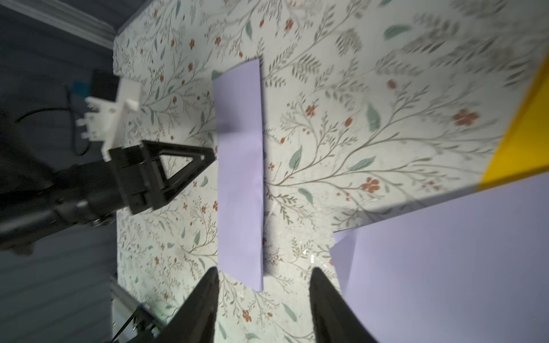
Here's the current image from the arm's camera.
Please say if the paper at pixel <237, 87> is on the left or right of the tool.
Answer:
To bring the tool in line with the paper at pixel <237, 87>, nudge it left.
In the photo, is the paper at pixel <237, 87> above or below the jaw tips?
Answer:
In the photo, the paper at pixel <237, 87> is above the jaw tips.
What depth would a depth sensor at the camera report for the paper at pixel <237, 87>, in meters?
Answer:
The paper at pixel <237, 87> is at a depth of 0.31 metres.
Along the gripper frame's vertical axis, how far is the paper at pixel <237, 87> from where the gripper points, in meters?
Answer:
In the tool frame, the up-or-down offset from the tool line to the paper at pixel <237, 87> is 0.06 metres up.
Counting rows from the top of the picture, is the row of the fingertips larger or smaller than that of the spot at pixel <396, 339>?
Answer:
The row number is smaller for the fingertips.
